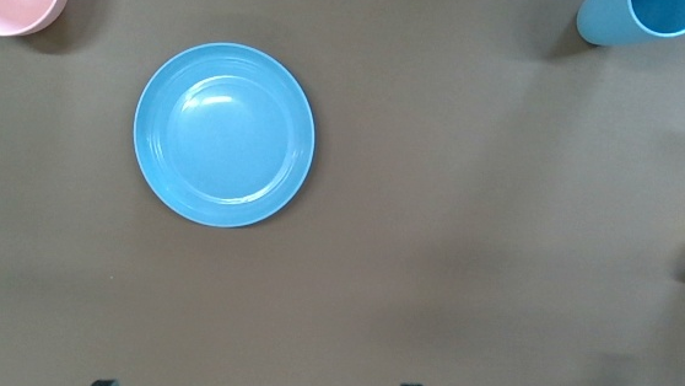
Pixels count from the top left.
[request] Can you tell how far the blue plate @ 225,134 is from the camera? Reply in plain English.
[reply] Looks like 53.9 cm.
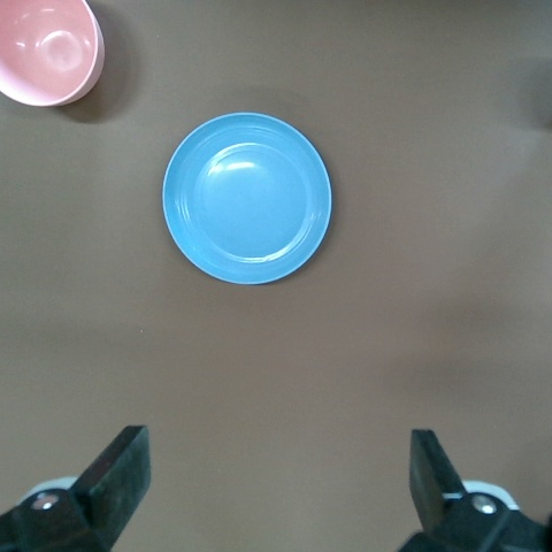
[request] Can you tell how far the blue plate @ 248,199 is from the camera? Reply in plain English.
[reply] Looks like 54.1 cm.
